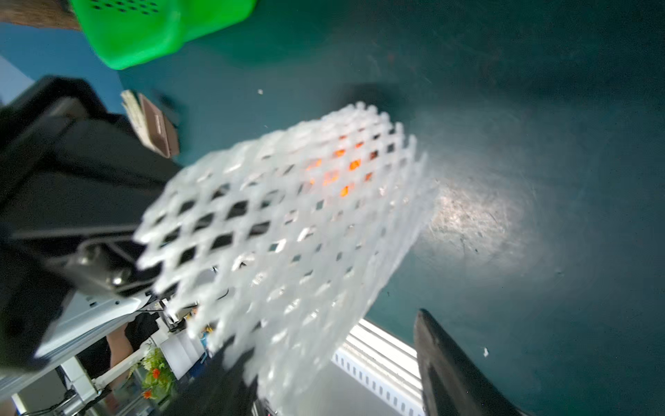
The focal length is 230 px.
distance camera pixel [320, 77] About 229 millimeters.
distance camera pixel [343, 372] About 380 millimeters.
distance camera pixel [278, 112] About 277 millimeters.
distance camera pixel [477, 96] About 163 millimeters.
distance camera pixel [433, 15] About 163 millimeters.
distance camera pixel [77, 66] About 513 millimeters.
